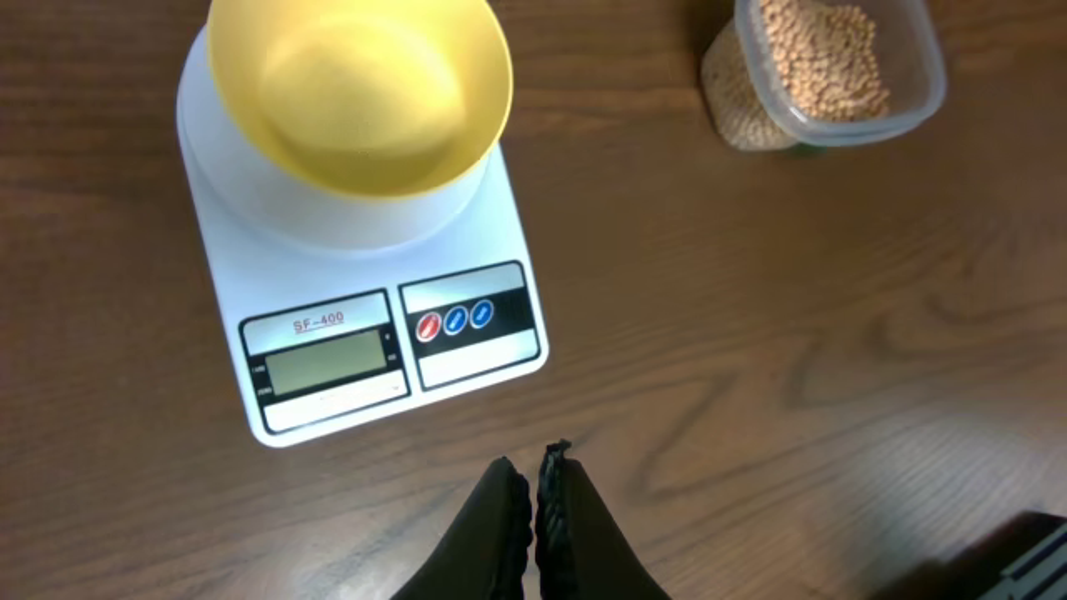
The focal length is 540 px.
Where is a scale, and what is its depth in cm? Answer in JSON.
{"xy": [384, 319], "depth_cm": 26.6}
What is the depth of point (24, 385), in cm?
22.9
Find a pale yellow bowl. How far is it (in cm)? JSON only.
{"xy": [364, 82], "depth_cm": 25.9}
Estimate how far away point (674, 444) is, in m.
0.34
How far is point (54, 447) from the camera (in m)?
0.23
